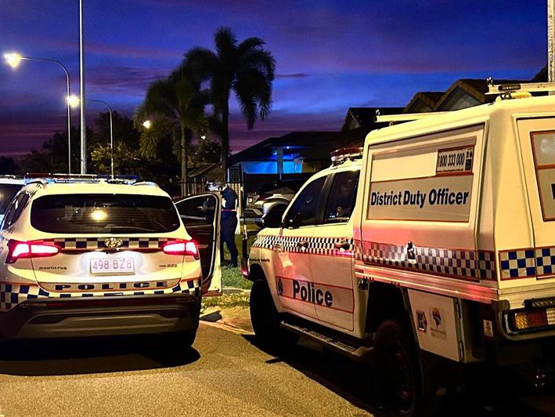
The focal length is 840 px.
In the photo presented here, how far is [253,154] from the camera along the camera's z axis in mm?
49113

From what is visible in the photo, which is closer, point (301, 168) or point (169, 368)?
point (169, 368)

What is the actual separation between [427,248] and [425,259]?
0.09m

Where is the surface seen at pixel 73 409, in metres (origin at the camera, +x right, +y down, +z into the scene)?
(-1.55, 1.53, 6.40)

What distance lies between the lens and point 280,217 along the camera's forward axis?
880 centimetres

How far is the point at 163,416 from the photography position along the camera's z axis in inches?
244

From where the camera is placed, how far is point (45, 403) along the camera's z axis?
6587 mm

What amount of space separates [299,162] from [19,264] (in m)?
40.5

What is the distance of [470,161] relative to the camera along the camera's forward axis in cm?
517

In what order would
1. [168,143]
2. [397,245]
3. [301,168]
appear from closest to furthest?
1. [397,245]
2. [301,168]
3. [168,143]

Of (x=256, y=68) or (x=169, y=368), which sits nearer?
(x=169, y=368)

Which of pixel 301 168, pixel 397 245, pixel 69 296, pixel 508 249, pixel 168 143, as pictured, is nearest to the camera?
pixel 508 249

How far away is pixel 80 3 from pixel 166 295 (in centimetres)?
1955

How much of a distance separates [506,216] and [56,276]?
432cm

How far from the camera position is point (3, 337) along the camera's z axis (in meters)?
7.60

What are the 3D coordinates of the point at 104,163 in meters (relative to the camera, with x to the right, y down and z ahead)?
(-15.83, -4.12, 76.84)

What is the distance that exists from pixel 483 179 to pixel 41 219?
4453 mm

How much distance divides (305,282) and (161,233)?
4.85 ft

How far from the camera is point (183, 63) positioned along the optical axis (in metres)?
36.8

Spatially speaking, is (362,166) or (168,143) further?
(168,143)

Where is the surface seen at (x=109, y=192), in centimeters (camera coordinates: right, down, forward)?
(-163, -16, 811)

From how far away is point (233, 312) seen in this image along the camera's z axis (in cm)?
1161

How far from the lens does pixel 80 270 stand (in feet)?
25.0
